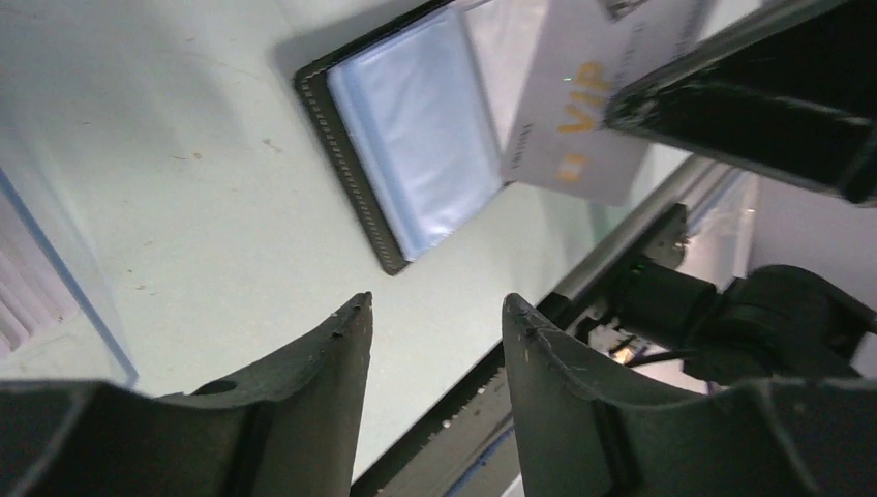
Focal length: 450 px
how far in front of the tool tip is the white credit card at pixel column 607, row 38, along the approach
Close to 7.7 centimeters.
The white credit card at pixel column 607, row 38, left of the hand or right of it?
Right!
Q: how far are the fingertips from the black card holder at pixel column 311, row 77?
Around 9.6 centimeters to the black card holder at pixel column 311, row 77.
